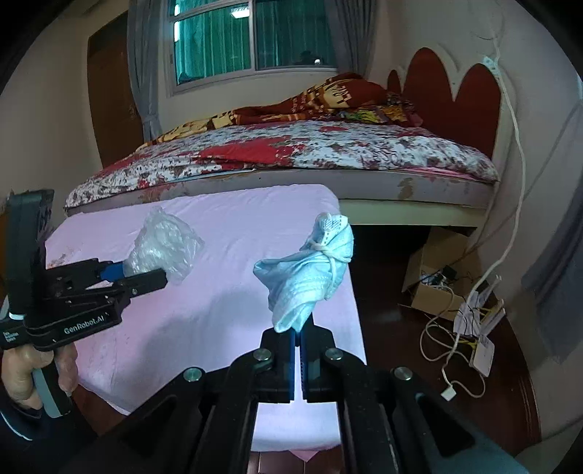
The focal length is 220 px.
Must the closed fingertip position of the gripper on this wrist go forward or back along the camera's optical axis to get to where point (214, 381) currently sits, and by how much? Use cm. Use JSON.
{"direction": "back", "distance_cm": 6.1}

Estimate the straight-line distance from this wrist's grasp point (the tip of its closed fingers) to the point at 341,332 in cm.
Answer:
14.2

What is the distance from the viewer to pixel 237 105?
5.429 ft

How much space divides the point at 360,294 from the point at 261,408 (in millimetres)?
714

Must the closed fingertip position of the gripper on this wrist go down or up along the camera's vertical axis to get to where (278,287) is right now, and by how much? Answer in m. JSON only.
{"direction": "up", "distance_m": 0.018}

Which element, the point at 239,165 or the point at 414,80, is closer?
the point at 239,165

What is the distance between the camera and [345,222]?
0.401 feet

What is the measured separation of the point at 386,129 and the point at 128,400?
4.288 feet

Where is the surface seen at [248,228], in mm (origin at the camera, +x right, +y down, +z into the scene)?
(-88, -46, 432)

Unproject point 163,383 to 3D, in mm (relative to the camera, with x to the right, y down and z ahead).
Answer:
(-154, 156, 198)

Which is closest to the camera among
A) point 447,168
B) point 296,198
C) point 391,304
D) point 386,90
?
point 296,198

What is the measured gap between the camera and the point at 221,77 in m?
1.500

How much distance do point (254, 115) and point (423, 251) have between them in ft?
4.445

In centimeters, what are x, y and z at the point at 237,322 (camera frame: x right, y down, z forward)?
(-7.1, 9.0, 26.7)

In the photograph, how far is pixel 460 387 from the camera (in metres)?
0.479

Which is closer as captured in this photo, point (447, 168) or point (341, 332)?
point (341, 332)

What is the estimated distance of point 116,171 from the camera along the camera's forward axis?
2.382 ft

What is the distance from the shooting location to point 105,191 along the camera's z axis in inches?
24.65

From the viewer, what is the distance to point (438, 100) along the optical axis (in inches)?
31.93

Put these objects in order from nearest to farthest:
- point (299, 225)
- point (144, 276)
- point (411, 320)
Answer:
point (144, 276) → point (299, 225) → point (411, 320)

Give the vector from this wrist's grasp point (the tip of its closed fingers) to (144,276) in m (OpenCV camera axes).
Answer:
(-0.126, -0.016, 0.028)

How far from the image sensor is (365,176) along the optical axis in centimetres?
60.8

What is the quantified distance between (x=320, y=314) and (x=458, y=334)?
0.696 m

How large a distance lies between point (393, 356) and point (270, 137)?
2.908ft

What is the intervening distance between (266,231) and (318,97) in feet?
4.041

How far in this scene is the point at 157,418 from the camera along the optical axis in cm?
4.6

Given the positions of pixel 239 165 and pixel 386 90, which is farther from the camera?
pixel 386 90
